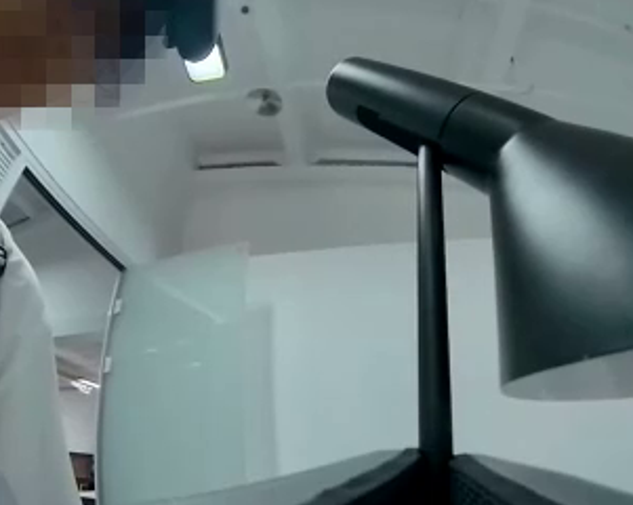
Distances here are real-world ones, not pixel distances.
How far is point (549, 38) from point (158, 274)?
3058 mm

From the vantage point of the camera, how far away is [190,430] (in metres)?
1.450

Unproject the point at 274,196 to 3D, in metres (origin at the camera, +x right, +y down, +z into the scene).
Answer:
(-0.359, -0.467, 2.805)

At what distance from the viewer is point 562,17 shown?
5.142ft

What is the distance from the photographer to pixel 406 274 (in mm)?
1940

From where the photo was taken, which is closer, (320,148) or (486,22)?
(486,22)

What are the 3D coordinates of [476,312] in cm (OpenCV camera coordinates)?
(92.4, 34.5, 167.4)

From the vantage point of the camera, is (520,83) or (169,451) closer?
(169,451)

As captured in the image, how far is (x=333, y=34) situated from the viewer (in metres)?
2.153

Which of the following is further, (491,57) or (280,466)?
(491,57)

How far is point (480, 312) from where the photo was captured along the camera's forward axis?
5.465 ft

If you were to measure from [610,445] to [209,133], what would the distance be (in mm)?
3829

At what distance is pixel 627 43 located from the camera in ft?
4.819

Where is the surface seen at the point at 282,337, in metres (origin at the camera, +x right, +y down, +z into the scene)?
(-0.214, 0.503, 1.927)

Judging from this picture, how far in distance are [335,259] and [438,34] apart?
5.768ft

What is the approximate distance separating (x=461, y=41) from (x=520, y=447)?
8.810ft

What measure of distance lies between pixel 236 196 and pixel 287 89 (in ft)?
3.223

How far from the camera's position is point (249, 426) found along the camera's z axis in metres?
1.703

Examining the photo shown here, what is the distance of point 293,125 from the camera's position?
268.3 centimetres

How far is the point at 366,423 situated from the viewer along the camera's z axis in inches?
60.39

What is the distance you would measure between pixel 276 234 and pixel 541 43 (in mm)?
2467
